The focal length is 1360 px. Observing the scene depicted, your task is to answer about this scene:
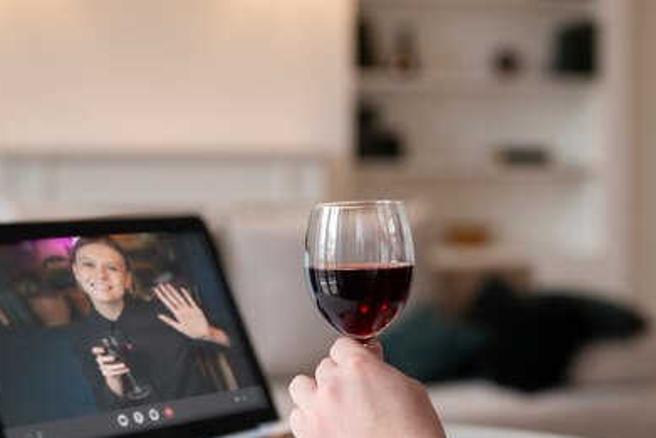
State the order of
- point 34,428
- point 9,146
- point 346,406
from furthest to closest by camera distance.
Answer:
point 9,146 → point 34,428 → point 346,406

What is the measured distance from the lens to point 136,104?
200 inches

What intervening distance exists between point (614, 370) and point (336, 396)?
275 centimetres

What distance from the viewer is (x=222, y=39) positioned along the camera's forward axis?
514cm

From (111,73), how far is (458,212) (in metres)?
1.50

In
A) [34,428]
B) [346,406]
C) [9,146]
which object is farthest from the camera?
[9,146]

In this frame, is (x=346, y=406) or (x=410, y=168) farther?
(x=410, y=168)

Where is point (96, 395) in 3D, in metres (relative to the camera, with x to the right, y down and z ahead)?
(-0.24, 0.19, 1.44)

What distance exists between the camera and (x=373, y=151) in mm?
5269

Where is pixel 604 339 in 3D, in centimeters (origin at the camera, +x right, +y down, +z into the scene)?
(74, 32, 361)

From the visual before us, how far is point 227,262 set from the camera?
3.71 m

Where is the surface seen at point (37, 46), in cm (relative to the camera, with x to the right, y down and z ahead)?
(-104, -62, 500)

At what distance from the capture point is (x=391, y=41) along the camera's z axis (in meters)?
5.47

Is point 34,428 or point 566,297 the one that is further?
point 566,297

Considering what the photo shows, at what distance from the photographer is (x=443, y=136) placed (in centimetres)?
557

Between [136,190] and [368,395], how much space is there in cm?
416

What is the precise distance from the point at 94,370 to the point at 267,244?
89.8 inches

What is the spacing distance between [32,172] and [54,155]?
10cm

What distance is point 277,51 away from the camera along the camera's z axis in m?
5.17

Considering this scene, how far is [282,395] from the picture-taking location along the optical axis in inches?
129

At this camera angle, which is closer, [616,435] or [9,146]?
[616,435]

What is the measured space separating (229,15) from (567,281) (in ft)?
5.48

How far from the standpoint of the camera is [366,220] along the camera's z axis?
1172 mm
